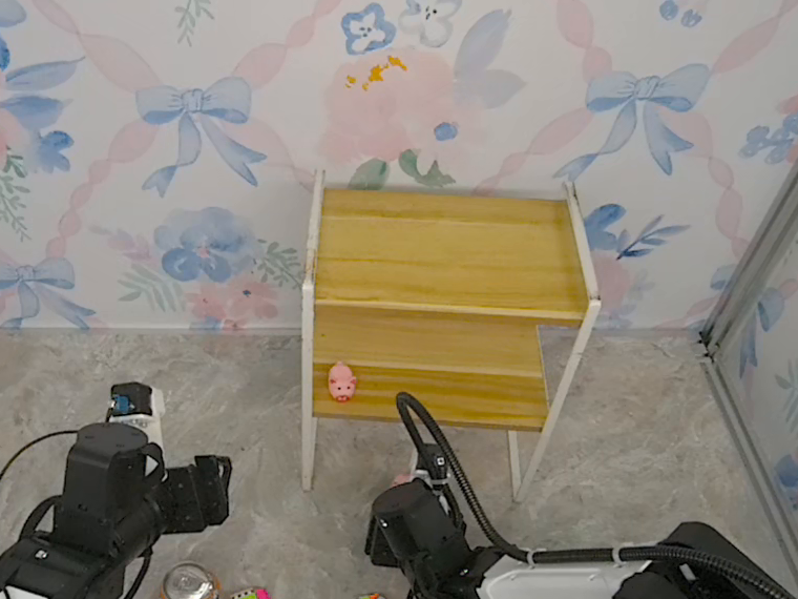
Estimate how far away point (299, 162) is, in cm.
105.0
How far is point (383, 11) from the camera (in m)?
0.899
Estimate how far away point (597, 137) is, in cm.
101.3
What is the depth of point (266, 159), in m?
1.037
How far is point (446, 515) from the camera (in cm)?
76.4
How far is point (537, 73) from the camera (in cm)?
95.2
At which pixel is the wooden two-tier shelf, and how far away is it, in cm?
(431, 307), 79.8 cm
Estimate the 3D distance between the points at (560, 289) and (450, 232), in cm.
13.7
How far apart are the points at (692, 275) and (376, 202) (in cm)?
58.3
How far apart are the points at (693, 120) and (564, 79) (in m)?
0.186
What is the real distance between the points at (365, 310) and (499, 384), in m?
0.253
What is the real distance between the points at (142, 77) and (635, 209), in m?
0.687
